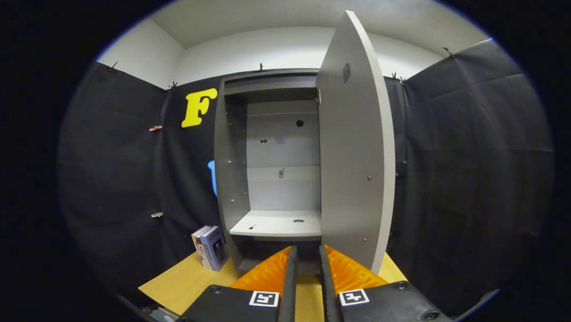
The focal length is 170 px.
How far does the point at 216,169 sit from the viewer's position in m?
0.53

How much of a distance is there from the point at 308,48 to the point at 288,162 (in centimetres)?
111.9

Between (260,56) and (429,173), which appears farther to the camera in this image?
(260,56)

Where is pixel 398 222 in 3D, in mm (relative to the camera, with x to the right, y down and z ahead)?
(834, 519, 998)

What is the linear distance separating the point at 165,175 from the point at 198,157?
0.32 m

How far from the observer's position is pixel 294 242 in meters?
0.79

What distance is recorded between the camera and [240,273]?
0.64 metres

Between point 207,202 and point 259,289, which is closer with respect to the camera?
point 259,289

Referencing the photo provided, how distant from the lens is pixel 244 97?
676mm

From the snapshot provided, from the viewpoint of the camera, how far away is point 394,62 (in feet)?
3.38

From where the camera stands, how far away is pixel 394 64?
1.03 m

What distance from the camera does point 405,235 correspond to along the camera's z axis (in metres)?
0.90

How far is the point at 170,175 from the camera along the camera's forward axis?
1.03 m

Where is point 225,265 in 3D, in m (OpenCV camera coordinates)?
(-0.338, 0.607, 0.704)

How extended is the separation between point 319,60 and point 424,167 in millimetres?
1158

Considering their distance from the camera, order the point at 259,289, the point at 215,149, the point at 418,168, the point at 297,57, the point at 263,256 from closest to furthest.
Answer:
the point at 259,289 → the point at 215,149 → the point at 263,256 → the point at 418,168 → the point at 297,57

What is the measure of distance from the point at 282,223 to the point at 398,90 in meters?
1.32

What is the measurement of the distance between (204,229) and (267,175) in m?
0.44

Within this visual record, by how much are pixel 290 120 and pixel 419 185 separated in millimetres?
926

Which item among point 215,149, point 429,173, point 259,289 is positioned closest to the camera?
point 259,289

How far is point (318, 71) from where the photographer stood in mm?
511

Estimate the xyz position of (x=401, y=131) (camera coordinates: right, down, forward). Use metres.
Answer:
(0.806, -0.262, 1.003)

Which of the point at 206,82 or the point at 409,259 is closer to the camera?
the point at 409,259
